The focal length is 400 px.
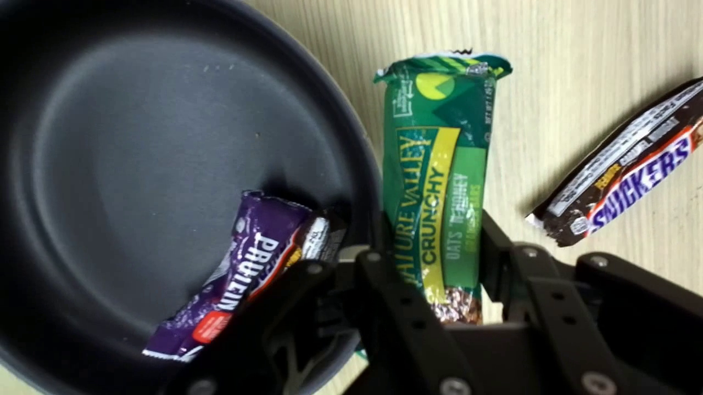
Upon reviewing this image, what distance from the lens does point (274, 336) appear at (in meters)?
0.096

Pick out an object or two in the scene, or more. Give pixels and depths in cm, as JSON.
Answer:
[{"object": "green granola bar", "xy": [439, 180], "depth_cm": 14.5}, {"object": "pan", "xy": [165, 127], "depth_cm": 27.0}, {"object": "purple-wrapped bar", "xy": [269, 225], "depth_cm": 25.6}, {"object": "table", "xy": [576, 54], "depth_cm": 24.9}, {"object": "chocolate bar", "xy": [632, 164], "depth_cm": 24.7}]

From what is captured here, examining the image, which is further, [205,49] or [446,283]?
[205,49]

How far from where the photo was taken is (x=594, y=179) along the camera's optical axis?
9.85 inches

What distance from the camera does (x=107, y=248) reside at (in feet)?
0.972

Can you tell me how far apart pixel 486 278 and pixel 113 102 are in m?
0.257

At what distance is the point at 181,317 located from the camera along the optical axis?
10.10 inches

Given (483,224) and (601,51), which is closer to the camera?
(483,224)

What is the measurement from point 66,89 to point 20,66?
1.00 inches

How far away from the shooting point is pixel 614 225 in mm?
277

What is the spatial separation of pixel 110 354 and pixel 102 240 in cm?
8.4

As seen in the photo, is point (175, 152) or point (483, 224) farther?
point (175, 152)

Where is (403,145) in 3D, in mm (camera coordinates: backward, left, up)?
(-146, -18, 17)

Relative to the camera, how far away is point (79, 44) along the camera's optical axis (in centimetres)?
25.0

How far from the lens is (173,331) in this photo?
0.254m

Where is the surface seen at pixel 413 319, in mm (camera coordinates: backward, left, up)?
(-88, -13, -28)

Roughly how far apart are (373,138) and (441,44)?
0.239ft

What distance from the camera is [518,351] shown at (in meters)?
0.087
